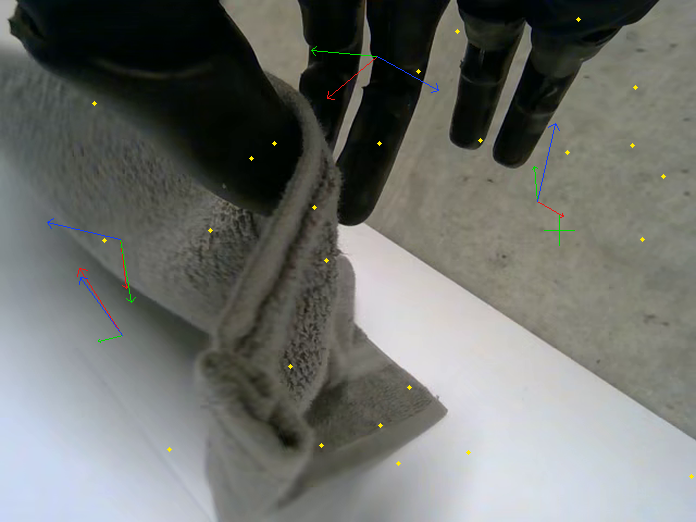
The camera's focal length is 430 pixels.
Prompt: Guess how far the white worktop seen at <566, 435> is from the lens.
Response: 48.3 cm.

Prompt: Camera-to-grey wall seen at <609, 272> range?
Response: 57.9 cm.

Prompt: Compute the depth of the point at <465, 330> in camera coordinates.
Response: 58.9 cm.

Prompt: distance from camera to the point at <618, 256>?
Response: 57.1 cm.

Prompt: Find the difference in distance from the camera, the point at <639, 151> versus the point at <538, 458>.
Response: 9.8 cm.

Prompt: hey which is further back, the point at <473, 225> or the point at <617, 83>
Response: The point at <473, 225>.

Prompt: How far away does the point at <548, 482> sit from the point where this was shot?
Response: 42.3 cm.

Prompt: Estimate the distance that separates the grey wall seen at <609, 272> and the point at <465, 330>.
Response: 21.0 cm.

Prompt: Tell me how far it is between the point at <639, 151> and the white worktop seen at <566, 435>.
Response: 36.5 cm.

